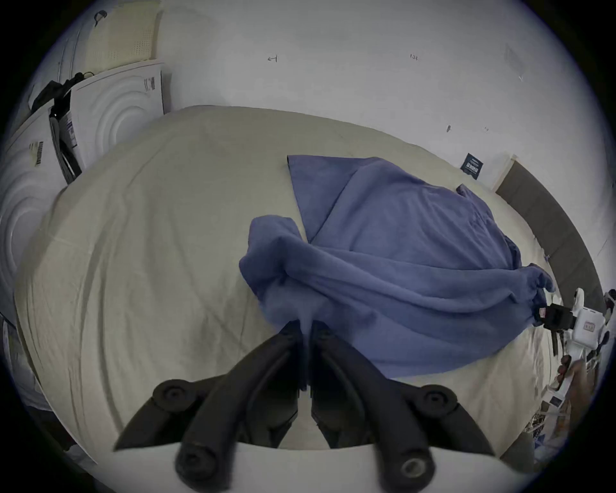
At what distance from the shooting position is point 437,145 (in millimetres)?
761

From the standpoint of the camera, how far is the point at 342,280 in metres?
0.158

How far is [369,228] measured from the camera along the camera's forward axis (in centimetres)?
21.2

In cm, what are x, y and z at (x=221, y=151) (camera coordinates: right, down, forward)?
(-16.5, -18.3, 29.0)

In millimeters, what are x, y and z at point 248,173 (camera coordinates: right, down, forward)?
(-90, -111, 249)

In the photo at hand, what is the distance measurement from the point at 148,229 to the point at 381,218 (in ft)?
0.952

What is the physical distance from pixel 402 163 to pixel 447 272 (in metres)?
0.371

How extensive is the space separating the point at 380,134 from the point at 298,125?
0.422 meters

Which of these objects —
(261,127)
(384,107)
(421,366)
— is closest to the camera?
(421,366)

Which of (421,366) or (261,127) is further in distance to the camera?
(261,127)

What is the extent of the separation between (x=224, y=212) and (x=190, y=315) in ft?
0.388

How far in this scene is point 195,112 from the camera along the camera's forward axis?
53.8cm

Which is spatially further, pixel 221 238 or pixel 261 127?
pixel 261 127

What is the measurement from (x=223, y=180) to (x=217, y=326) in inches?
7.72

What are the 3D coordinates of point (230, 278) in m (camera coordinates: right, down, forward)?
(-0.067, 0.027, 0.146)

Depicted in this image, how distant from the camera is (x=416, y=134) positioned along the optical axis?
74.3 cm

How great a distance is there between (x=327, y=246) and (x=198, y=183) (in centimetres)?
19.9

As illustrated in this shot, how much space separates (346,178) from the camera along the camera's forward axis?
25.7 centimetres

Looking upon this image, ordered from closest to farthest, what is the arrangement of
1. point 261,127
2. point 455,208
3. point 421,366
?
point 421,366, point 455,208, point 261,127

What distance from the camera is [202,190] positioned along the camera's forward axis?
210 mm

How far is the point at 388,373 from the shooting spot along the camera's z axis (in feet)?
0.410

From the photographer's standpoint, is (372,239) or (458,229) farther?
(458,229)

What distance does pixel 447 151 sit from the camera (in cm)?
77.0
